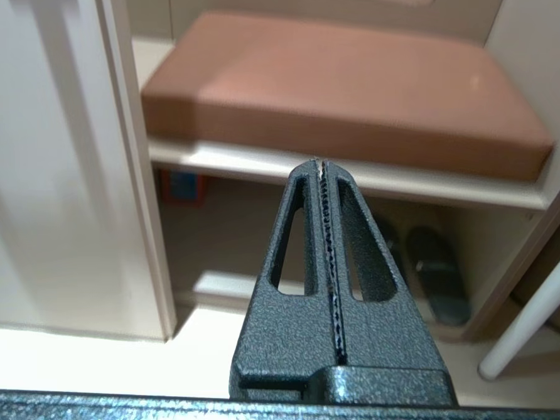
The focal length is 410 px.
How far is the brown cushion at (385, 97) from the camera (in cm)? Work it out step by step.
Physical size: about 66.3 cm
Edges: (157, 70), (535, 115)
Size in the image = sqrt((535 - 157)^2 + (115 - 70)^2) = 381 px
Distance from the camera = focal length * physical size / size in the image = 410 * 66.3 / 381 = 71.3 cm
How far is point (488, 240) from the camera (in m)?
0.830
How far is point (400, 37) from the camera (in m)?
0.937
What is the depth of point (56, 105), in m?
0.517
